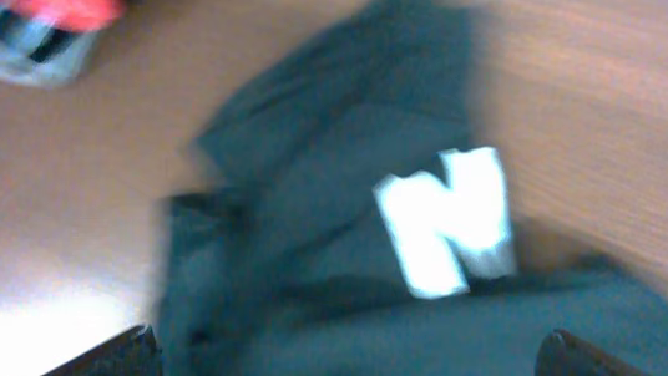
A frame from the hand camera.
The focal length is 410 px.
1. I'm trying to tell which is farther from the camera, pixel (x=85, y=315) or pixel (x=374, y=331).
Pixel (x=85, y=315)
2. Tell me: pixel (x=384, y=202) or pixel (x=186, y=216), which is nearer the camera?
Pixel (x=384, y=202)
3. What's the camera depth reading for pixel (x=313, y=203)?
0.28 meters
